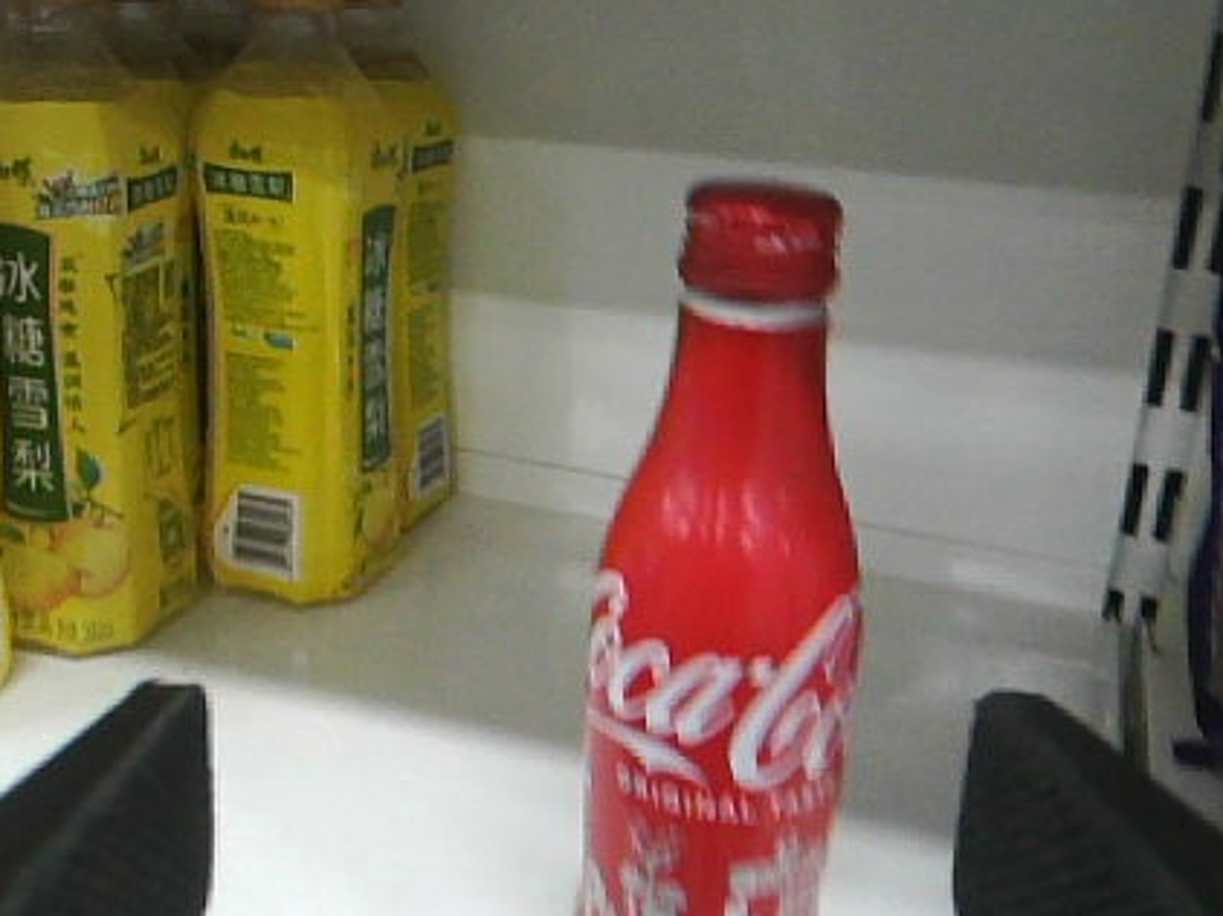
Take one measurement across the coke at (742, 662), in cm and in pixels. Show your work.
Physical size ≈ 4.9 cm
Edge pixels: (590, 650), (856, 672)
Size in the image = √((856 - 590)² + (672 - 650)²) = 267 px
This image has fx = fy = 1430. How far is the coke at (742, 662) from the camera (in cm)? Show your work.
Depth = focal length × physical size / size in the image = 1430 × 4.9 / 267 = 26.2 cm
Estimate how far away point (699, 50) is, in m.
0.52
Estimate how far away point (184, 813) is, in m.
0.11
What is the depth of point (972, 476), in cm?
53.3
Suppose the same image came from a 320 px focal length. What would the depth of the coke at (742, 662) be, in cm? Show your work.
Depth = focal length × physical size / size in the image = 320 × 4.9 / 267 = 5.9 cm
